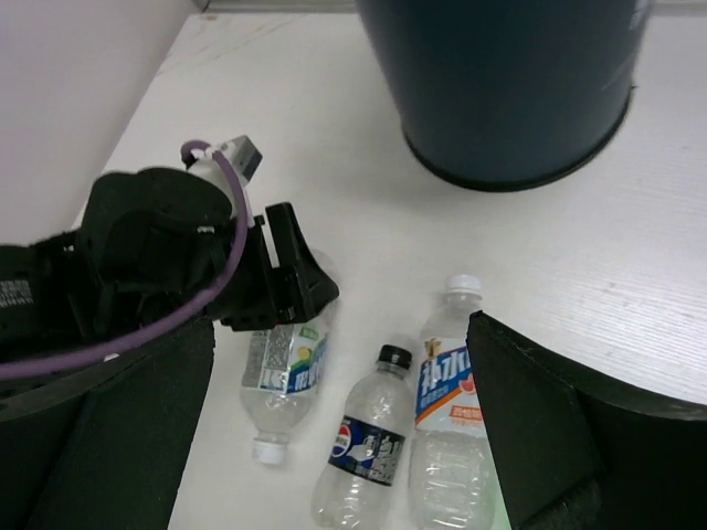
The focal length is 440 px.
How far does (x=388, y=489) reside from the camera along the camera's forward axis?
1.158ft

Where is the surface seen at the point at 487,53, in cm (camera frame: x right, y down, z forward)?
(8.5, -13.8, 27.9)

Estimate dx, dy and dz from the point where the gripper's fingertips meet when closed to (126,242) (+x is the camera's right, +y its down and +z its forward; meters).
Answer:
(-0.115, -0.033, 0.078)

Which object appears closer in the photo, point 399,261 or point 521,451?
point 521,451

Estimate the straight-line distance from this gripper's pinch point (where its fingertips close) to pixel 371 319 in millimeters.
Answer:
291

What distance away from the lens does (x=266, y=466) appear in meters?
0.427

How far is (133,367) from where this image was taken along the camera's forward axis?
9.9cm

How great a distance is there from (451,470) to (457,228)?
0.741ft

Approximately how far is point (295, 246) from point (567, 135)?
0.246 m

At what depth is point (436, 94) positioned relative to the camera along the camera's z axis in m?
0.334

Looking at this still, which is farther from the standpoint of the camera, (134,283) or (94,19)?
(94,19)

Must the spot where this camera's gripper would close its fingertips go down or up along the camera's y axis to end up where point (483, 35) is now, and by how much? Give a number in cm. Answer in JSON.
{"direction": "up", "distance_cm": 16.2}

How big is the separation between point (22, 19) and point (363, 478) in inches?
27.78

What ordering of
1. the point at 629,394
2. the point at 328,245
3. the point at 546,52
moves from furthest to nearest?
the point at 328,245 > the point at 546,52 > the point at 629,394

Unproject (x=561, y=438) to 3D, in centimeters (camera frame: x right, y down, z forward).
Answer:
(3.9, 3.2, 8.1)

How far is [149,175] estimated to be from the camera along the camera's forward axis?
0.239 meters

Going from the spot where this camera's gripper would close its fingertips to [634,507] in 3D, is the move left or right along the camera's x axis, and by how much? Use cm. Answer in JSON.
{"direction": "right", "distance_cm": 4.6}

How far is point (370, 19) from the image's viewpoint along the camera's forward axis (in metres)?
0.307

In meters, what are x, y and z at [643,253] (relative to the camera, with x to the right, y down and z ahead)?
(0.247, -0.013, 0.370)

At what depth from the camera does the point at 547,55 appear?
28.1cm

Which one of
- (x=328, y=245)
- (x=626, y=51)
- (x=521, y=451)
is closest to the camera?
(x=521, y=451)

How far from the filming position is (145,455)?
0.101 meters

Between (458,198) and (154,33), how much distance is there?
607mm

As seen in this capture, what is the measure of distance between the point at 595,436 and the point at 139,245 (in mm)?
228

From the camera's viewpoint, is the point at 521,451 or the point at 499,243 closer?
the point at 521,451

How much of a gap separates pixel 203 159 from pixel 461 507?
0.318 m

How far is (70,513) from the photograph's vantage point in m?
0.075
